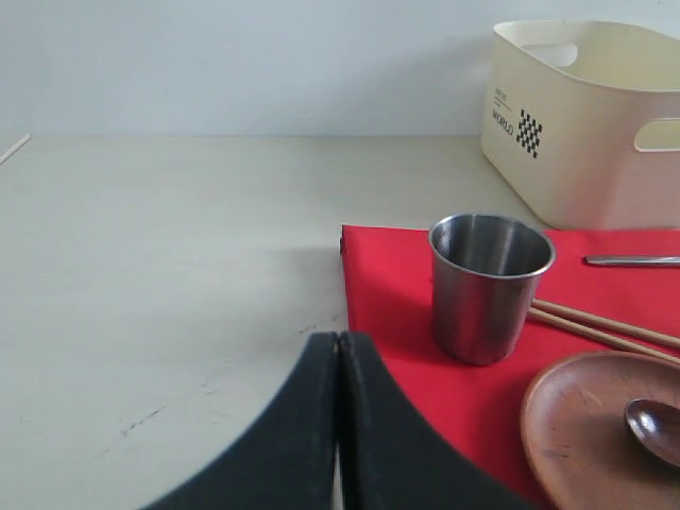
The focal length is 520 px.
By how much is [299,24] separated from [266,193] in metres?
0.20

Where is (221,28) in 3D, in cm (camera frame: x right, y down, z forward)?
(-13.1, -22.8, 59.1)

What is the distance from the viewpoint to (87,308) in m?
0.39

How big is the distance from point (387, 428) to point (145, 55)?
619 millimetres

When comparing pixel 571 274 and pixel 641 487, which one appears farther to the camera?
pixel 571 274

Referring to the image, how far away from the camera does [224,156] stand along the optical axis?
614 mm

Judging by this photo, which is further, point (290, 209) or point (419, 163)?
point (419, 163)

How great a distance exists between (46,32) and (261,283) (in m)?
0.41

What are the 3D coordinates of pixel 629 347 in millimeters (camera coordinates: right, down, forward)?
(194, 78, 352)

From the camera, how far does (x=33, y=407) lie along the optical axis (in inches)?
12.58

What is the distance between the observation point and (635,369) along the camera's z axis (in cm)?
32.0

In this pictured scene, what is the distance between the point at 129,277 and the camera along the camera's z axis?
16.68 inches

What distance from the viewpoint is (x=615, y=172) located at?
17.10 inches

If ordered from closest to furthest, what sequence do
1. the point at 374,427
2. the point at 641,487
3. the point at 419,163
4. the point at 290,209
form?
the point at 374,427
the point at 641,487
the point at 290,209
the point at 419,163

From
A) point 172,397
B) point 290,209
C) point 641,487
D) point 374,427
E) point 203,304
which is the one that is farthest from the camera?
point 290,209

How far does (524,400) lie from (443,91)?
0.43 metres

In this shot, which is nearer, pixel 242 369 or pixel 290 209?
pixel 242 369

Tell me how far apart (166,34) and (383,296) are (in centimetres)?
40.7

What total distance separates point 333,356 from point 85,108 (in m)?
0.64

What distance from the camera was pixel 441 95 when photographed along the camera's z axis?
2.111 ft

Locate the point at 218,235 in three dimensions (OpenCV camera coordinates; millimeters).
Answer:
(-109, 4, 475)

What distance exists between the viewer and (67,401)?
32.3cm

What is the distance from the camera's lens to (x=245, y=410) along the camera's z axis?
317mm
